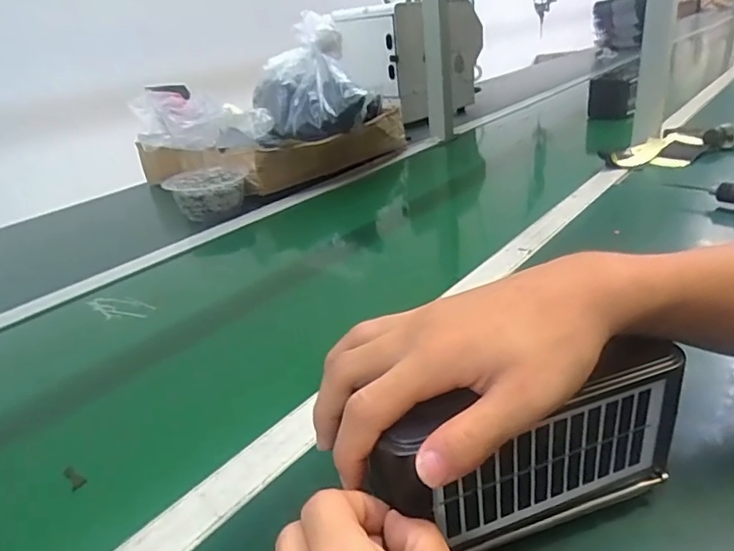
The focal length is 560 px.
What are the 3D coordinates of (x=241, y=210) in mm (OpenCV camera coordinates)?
(-212, -107, 971)

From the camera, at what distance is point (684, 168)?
90.8 cm

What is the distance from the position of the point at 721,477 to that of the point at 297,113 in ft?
3.116

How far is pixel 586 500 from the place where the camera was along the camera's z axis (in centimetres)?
29.7

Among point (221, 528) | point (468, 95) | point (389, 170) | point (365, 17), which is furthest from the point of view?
point (468, 95)

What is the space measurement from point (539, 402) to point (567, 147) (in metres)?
2.183

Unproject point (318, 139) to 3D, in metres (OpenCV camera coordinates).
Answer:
(-0.089, -0.250, 1.069)

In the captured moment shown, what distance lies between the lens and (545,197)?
7.481 ft

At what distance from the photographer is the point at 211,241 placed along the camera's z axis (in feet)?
2.860

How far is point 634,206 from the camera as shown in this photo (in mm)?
775

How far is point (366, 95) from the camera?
103.1 centimetres

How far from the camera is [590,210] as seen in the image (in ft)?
2.563

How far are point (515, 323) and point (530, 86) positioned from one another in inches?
100.82

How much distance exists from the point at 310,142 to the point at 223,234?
26.5 cm

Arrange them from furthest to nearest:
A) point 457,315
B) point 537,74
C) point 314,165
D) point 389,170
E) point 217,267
point 537,74
point 389,170
point 314,165
point 217,267
point 457,315

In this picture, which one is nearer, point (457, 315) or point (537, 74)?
point (457, 315)

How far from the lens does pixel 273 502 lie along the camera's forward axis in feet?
1.181

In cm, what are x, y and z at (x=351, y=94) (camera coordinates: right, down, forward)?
(-2.7, -32.3, 104.0)

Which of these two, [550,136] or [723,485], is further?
[550,136]

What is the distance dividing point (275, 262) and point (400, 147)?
1.387 ft

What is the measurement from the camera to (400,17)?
4.622ft

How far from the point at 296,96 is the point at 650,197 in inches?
26.39
